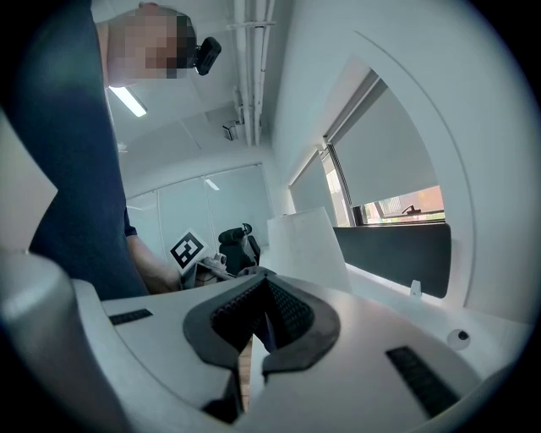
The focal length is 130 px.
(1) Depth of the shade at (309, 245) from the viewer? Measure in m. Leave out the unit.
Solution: 0.18
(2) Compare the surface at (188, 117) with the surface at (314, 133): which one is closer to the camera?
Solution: surface at (314, 133)
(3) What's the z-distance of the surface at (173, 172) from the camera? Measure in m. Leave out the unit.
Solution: 2.34
